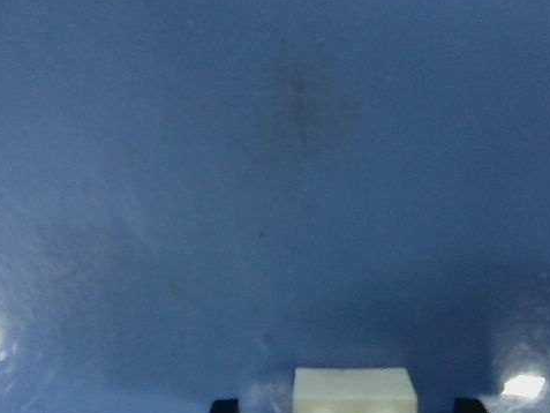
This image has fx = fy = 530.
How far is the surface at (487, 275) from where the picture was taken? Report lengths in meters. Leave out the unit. 0.153
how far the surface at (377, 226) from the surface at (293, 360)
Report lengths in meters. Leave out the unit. 0.048
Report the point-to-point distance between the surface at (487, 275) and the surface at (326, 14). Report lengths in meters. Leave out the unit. 0.088
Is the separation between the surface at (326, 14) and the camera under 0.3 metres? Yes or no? Yes.
